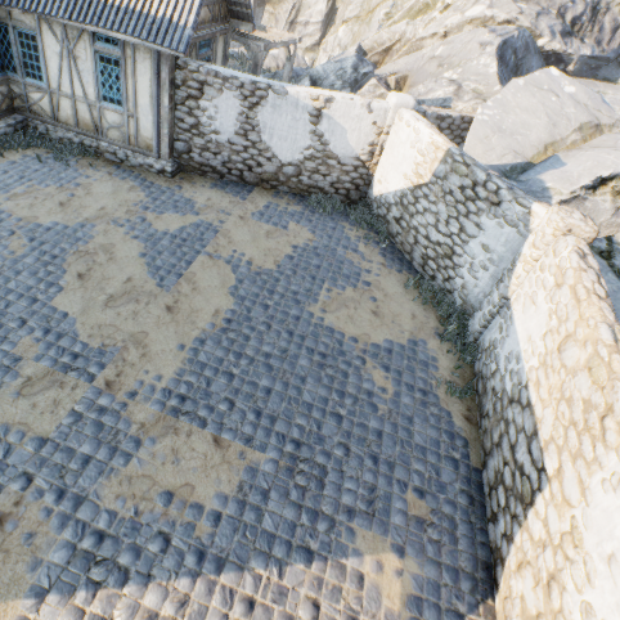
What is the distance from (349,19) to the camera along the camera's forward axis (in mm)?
29648

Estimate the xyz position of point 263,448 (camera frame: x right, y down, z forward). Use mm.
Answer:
(-756, 2133, 6436)

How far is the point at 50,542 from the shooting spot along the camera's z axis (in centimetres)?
485

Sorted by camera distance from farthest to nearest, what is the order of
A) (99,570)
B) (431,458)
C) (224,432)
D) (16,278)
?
(16,278) → (431,458) → (224,432) → (99,570)

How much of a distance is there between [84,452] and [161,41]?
8.96 meters

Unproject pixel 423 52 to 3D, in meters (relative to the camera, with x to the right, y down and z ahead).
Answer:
(4.69, -10.82, 17.28)

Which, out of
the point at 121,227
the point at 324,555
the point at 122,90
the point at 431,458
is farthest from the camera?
the point at 122,90

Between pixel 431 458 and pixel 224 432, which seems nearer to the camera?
pixel 224 432

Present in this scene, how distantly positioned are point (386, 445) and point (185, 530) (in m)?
3.39

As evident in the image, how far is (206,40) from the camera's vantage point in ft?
37.0

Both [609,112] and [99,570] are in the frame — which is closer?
[99,570]

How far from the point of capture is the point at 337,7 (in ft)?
109

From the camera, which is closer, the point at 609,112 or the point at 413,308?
the point at 413,308

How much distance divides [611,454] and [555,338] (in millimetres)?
2099

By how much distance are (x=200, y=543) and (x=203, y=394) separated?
7.34ft

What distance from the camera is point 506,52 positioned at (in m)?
15.2

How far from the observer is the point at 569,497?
514 centimetres

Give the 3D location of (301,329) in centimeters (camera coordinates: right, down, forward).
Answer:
(-21, 39, 849)

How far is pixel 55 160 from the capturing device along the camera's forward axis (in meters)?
10.8

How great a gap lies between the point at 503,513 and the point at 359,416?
2417 mm

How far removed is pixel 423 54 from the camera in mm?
17220

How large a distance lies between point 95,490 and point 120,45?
1023 centimetres

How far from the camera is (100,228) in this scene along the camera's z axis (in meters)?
9.25
